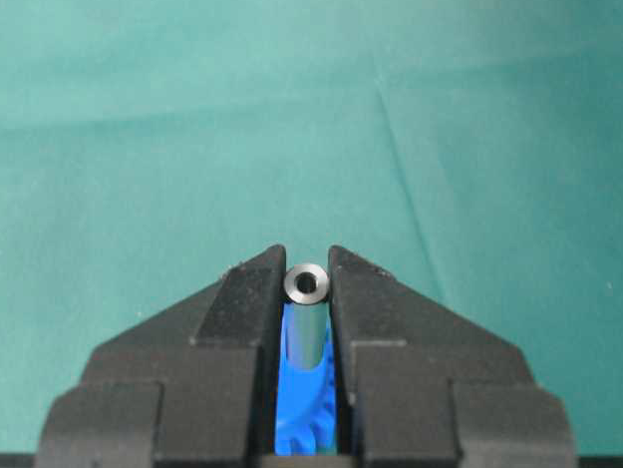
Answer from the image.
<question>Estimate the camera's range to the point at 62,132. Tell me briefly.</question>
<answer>It's roughly 0.337 metres from the lens.</answer>
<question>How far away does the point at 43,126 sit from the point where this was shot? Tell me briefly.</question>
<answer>Estimated at 0.339 metres.</answer>
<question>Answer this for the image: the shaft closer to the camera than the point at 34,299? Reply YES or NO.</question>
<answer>YES</answer>
